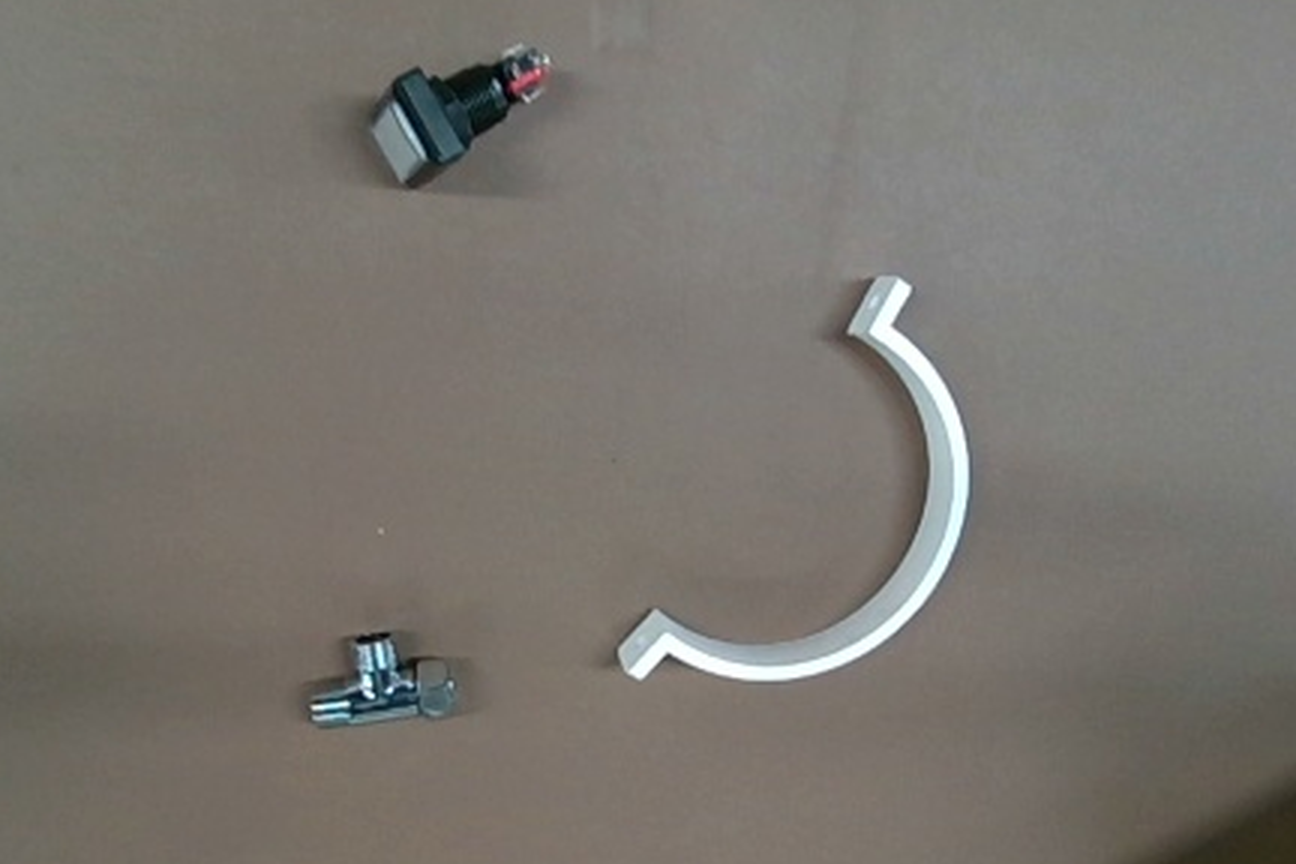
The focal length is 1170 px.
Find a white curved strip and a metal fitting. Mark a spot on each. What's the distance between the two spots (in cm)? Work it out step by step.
White curved strip: at (889, 610), depth ≈ 49.6 cm
Metal fitting: at (391, 688), depth ≈ 47.9 cm
Gap across the image ≈ 21.2 cm
Depth gap = 49.6 - 47.9 = 1.7 cm
Distance = √(gap across the image² + depth gap²) = √(21.2² + 1.7²) = 21.3 cm
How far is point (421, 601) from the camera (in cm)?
48.7
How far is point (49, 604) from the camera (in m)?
0.467
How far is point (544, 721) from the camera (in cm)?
50.7
